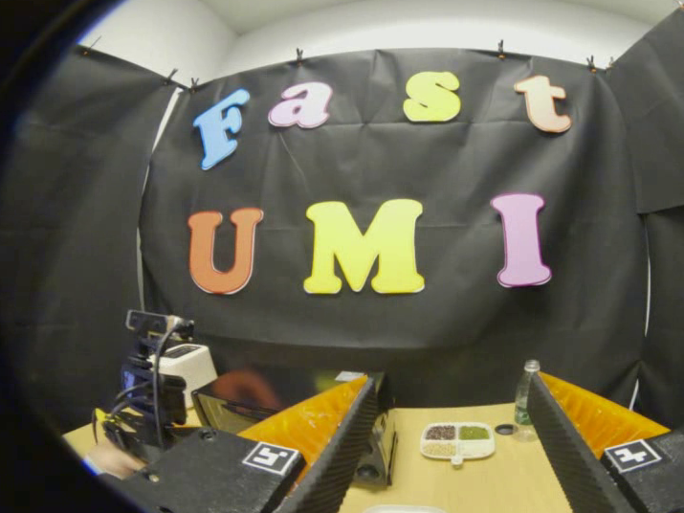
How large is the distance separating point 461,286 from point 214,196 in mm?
892

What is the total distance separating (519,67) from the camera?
82.5 centimetres

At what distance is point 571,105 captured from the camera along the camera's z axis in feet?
2.44

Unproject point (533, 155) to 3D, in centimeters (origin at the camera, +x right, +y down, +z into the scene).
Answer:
(58.3, -38.1, 78.7)

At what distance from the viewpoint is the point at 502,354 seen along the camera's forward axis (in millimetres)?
746

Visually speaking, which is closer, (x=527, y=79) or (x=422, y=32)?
(x=527, y=79)

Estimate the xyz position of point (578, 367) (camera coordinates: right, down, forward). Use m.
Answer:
(0.683, 0.397, 0.664)

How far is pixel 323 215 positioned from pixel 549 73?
106.1 centimetres

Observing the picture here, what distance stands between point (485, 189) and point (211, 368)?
1.10 m

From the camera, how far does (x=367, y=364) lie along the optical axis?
2.765ft

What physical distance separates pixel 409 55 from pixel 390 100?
0.28 meters

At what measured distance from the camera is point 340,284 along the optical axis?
2.967ft

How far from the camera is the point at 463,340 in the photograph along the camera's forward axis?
78.2 cm

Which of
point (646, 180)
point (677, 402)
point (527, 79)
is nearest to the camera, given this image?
point (677, 402)

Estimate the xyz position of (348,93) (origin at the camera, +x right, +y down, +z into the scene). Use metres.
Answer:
(-0.026, -0.669, 0.984)

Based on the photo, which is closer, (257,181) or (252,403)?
(252,403)

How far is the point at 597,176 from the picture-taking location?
704mm

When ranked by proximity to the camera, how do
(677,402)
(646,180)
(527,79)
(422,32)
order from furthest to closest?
(422,32)
(527,79)
(646,180)
(677,402)

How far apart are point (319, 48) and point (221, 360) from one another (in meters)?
1.43

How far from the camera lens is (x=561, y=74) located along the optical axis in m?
0.77

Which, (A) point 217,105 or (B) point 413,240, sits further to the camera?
(A) point 217,105

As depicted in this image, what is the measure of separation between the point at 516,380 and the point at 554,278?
0.37 meters

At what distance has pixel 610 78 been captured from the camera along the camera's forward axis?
2.164ft
